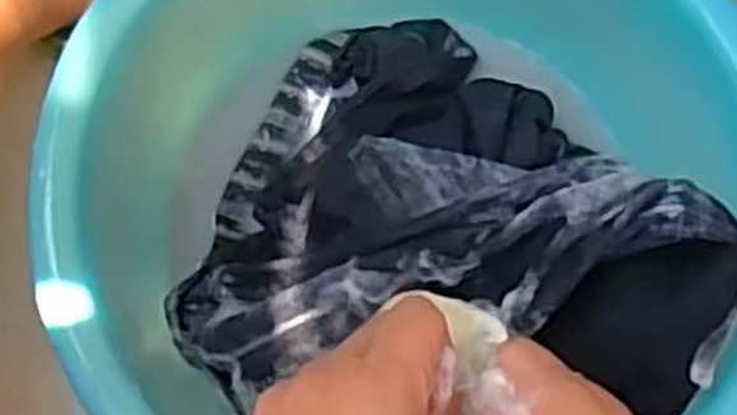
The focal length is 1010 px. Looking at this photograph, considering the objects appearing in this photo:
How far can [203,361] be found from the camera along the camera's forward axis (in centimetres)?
53.7

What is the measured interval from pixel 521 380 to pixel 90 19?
0.284 m

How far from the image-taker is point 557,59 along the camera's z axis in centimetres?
62.3

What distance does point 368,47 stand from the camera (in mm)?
617

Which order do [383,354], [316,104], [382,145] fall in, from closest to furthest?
[383,354], [382,145], [316,104]

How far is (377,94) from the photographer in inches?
23.45

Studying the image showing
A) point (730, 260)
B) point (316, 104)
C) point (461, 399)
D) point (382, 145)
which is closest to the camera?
point (461, 399)

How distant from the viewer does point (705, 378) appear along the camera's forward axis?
474 mm

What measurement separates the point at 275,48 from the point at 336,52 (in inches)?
1.51

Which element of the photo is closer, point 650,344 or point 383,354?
point 383,354

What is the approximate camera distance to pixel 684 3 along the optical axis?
543mm

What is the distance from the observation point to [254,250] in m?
0.559

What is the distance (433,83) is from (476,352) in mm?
234

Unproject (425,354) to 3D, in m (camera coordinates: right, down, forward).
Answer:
(0.020, 0.051, 0.357)

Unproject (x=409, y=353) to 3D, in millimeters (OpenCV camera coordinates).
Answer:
(14, 51, 354)

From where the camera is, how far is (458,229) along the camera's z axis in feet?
1.559

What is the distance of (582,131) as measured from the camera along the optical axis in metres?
0.624

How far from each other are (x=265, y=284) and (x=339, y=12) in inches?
8.04

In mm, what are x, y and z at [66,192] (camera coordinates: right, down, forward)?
(-148, -7, 488)

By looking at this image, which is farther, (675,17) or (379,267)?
(675,17)

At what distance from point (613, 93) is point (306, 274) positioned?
22.5 centimetres

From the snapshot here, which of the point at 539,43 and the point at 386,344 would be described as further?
the point at 539,43

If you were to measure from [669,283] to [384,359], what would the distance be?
0.596ft
